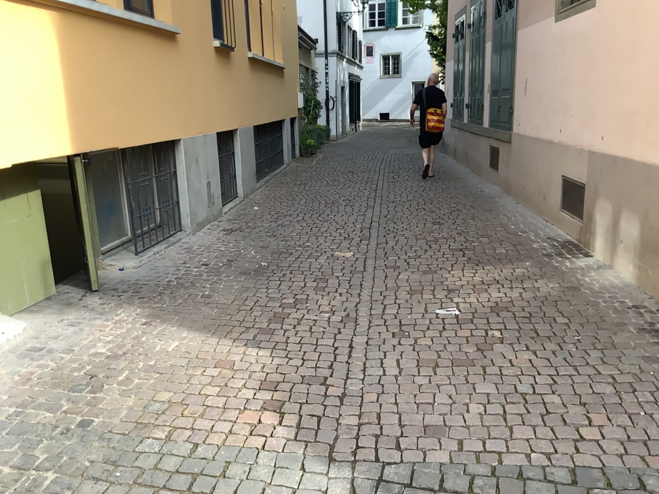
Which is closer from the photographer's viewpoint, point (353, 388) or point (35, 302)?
point (353, 388)

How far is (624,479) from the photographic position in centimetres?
228

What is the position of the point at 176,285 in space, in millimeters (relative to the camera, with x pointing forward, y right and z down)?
(4672, -1224, 310)

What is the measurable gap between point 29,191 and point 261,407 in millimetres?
2480

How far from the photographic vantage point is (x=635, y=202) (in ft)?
14.5

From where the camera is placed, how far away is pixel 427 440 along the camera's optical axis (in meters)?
2.60

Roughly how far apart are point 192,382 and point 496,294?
2.39 metres

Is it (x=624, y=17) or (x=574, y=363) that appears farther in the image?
(x=624, y=17)

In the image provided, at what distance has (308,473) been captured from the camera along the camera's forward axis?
7.81 ft

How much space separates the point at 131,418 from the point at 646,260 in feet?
11.6

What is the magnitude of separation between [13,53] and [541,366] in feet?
11.6

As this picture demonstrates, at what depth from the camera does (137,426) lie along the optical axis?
2674mm

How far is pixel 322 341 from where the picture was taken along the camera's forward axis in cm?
368

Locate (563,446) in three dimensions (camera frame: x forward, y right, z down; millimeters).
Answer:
(2499, 996, 849)

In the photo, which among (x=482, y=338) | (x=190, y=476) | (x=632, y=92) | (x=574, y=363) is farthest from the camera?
(x=632, y=92)

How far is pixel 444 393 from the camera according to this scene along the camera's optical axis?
9.81 ft

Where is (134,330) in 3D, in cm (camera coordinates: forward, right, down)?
(378, -126, 54)

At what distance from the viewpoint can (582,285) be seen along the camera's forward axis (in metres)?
4.46

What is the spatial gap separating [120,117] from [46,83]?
93 centimetres

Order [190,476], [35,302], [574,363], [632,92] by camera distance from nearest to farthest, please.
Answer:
1. [190,476]
2. [574,363]
3. [35,302]
4. [632,92]

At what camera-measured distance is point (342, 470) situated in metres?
2.40

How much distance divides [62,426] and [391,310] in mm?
2283
